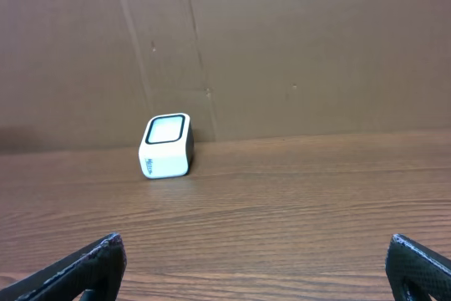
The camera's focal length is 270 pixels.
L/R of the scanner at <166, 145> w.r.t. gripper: Left
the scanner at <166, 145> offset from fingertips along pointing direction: 387mm
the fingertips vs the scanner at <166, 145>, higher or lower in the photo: Lower
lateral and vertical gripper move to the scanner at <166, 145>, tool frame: Left by 165mm; down by 132mm
